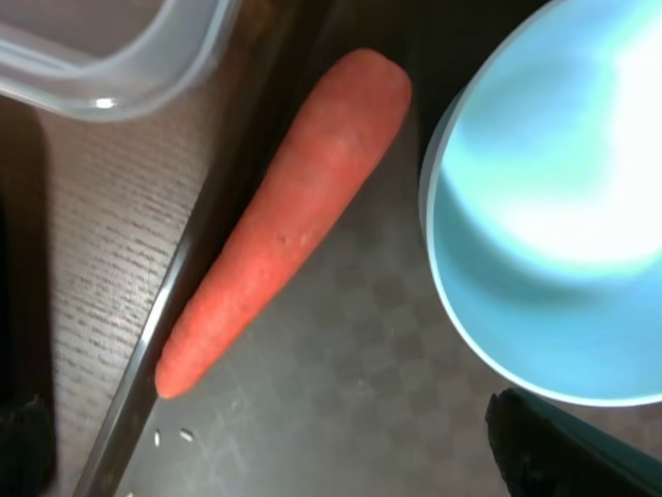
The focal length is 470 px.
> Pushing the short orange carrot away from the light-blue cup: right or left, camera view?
Left.
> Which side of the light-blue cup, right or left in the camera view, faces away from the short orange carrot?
Right.
